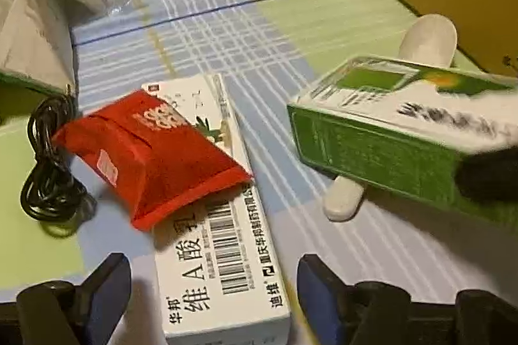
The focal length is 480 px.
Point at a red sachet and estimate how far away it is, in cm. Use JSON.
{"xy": [155, 157], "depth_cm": 15.1}
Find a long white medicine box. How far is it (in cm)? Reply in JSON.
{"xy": [219, 253], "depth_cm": 14.6}
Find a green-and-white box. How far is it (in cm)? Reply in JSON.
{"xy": [430, 144], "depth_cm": 14.9}
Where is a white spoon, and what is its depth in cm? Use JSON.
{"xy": [430, 36], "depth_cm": 25.5}
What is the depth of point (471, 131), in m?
0.143
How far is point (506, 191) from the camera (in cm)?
12.0
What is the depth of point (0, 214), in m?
0.200
